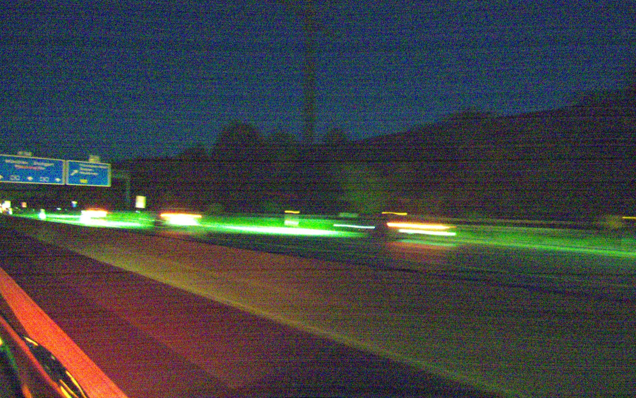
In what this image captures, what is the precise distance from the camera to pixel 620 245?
1538 cm

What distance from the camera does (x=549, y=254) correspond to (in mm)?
11033

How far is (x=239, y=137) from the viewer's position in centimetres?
5124

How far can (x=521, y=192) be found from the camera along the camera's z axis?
68.5 feet

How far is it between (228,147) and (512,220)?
4139 centimetres

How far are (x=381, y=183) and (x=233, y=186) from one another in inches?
1013

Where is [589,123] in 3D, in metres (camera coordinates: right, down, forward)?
(19.51, -5.13, 23.36)

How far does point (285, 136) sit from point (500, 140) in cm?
2888

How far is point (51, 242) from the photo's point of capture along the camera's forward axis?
12680mm

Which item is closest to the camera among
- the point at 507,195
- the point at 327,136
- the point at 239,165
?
the point at 507,195

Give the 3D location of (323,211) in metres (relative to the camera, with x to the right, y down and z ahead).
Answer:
(1.00, 1.26, 31.98)

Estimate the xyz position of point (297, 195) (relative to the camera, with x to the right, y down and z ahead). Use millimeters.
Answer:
(-1619, -272, 35159)

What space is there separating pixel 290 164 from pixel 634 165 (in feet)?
101

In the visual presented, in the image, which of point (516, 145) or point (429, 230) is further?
point (516, 145)

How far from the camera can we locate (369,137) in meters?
41.4

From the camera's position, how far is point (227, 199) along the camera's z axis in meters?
49.2

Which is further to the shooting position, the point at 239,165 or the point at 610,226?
the point at 239,165

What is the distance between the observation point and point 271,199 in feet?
127

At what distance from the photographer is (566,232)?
57.2 feet

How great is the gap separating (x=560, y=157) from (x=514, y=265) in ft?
56.5

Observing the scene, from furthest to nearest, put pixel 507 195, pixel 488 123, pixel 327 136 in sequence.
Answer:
pixel 327 136 → pixel 488 123 → pixel 507 195

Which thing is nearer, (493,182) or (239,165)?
(493,182)

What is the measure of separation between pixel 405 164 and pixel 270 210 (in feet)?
48.6
